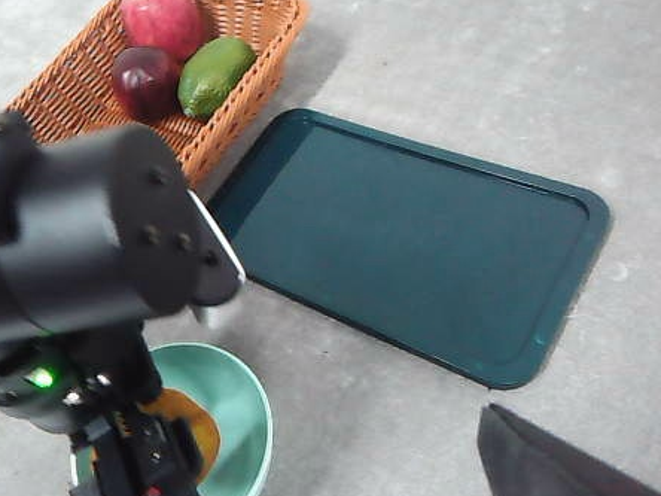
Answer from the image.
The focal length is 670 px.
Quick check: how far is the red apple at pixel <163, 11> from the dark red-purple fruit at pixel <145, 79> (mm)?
about 71 millimeters
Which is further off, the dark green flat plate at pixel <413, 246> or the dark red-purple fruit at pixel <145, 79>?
the dark red-purple fruit
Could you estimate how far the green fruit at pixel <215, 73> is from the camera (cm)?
about 54.1 centimeters
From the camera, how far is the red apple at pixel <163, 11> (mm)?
about 578 millimeters
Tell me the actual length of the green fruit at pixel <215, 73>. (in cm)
about 7.7 centimeters
